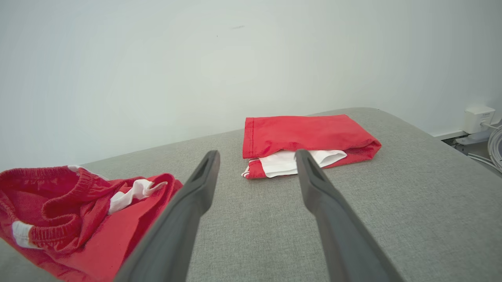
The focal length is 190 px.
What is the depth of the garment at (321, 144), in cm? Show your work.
Real size ≈ 19.9 cm
Edges: (243, 148), (379, 142)
Size in pixels = √((379 − 243)² + (148 − 142)²) = 136 px
Distance = focal length × real size / size in pixels = 190 × 19.9 / 136 = 27.8 cm
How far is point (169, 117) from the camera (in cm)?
59.5
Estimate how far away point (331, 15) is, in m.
0.457
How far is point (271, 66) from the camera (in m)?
0.514
